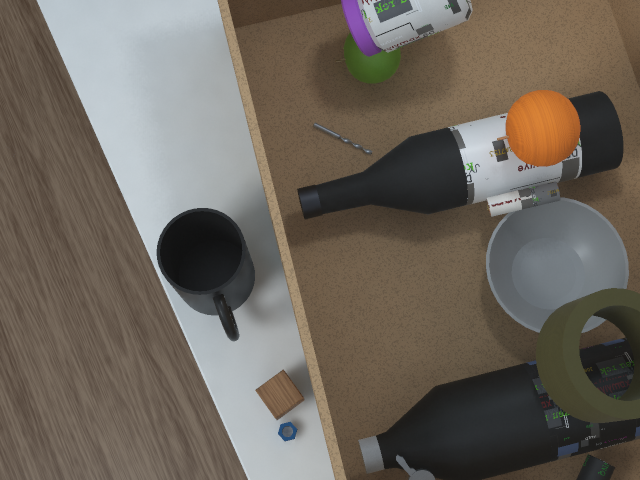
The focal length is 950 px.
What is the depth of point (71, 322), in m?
1.74
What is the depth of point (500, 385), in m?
0.82
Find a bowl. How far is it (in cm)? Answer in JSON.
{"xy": [553, 260], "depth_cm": 91.8}
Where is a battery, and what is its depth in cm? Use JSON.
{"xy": [523, 199], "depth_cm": 87.5}
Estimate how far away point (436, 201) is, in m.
0.88
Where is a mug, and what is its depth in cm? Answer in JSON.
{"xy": [207, 264], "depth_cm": 92.3}
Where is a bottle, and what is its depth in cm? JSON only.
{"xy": [503, 421], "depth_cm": 80.0}
